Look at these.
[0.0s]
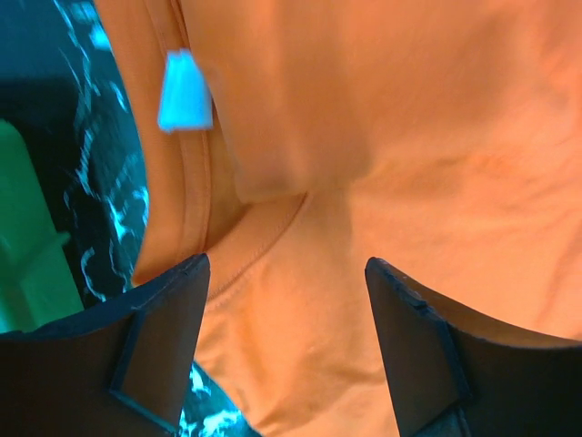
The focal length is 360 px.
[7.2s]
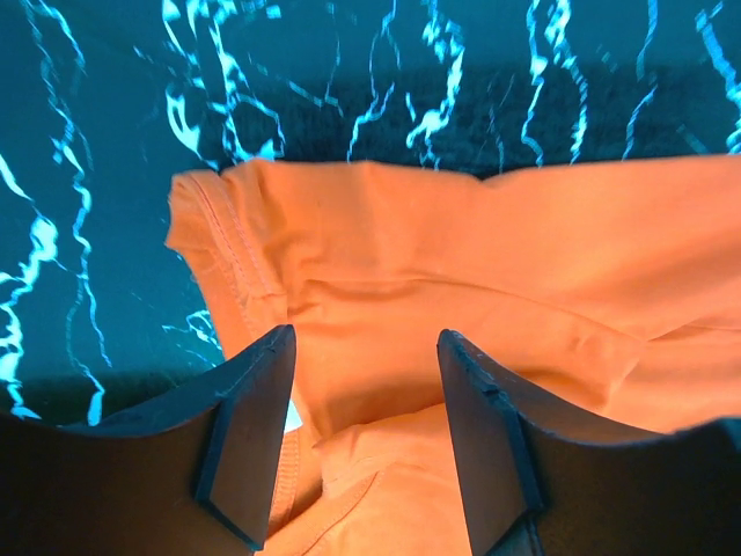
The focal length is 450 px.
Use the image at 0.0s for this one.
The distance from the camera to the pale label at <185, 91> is 13.0 centimetres.
